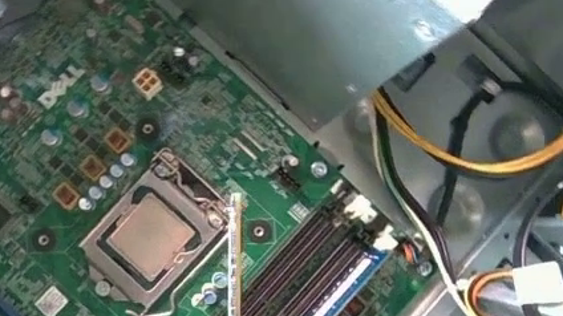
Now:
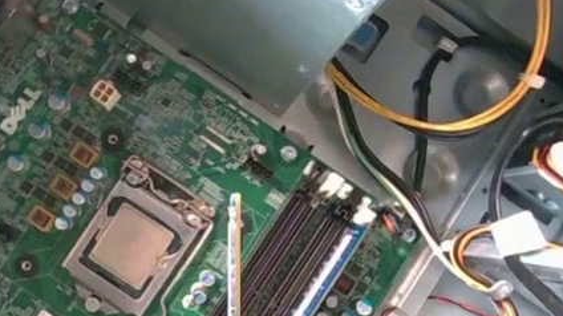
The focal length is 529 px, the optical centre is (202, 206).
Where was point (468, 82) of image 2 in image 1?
[505, 126]
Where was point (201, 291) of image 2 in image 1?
[212, 292]
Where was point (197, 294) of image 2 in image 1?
[207, 294]
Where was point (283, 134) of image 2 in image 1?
[316, 150]
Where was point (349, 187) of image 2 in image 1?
[373, 212]
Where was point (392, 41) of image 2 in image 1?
[436, 75]
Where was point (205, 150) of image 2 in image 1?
[236, 153]
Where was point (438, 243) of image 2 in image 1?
[454, 281]
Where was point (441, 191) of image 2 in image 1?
[463, 230]
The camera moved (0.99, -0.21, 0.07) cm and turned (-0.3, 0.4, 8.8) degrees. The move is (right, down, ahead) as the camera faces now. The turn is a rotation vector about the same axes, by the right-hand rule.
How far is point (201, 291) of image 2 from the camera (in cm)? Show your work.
Match in image 1: (212, 292)
Lens distortion: small
With the camera's turn undone = (212, 292) rotated by (0.3, -0.4, -8.8) degrees = (221, 287)
Parallax in x = 221 - 201 = 20 px
Pixels from centre = 221 - 202 = 19 px
Depth = (focal length * move right - pixels from centre * move ahead) / parallax = (529 * 0.99 - 19 * 0.07) / 20 = (523.71 - 1.33) / 20 = 522.38 / 20 = 26.1 cm
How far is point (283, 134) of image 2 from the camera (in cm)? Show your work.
Match in image 1: (316, 150)
Lens distortion: small
With the camera's turn undone = (316, 150) rotated by (0.3, -0.4, -8.8) degrees = (302, 131)
Parallax in x = 302 - 283 = 19 px
Pixels from centre = 302 - 202 = 100 px
Depth = (focal length * move right - pixels from centre * move ahead) / parallax = (529 * 0.99 - 100 * 0.07) / 19 = (523.71 - 7) / 19 = 516.71 / 19 = 27.2 cm
